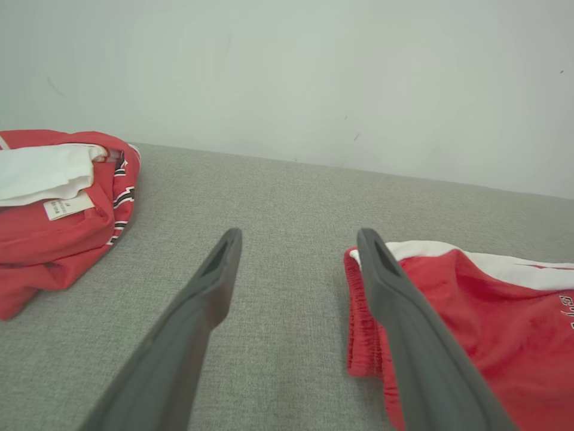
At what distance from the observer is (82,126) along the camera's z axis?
552 mm

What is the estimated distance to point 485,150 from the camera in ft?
2.028

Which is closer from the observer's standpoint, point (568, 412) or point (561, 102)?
point (568, 412)

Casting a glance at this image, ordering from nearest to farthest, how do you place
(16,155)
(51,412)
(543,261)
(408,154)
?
(51,412) → (16,155) → (543,261) → (408,154)

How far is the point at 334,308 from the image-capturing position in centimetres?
21.8

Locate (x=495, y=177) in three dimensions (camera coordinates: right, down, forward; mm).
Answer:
(485, -88, 658)

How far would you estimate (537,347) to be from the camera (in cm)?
19.3

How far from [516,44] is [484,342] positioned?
581 millimetres

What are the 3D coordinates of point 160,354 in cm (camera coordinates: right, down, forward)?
(-2.7, 2.9, 6.3)

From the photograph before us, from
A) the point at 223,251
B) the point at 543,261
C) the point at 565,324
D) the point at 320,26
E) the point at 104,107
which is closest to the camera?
the point at 223,251

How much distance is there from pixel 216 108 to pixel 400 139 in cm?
37.4

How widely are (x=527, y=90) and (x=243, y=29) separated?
1.823ft

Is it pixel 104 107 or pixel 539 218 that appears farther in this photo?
pixel 104 107

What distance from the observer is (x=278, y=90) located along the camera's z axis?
533 mm

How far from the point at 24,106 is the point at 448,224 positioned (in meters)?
0.725

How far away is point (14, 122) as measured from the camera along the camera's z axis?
21.38 inches

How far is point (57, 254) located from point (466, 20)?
65.1cm

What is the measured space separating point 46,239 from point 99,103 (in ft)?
1.435

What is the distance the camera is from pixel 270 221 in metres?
0.289

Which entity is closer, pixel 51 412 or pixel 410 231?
pixel 51 412

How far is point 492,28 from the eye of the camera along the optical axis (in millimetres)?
484

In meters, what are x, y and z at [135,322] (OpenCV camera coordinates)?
(-0.097, 0.069, 0.191)

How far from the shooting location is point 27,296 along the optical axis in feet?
0.613
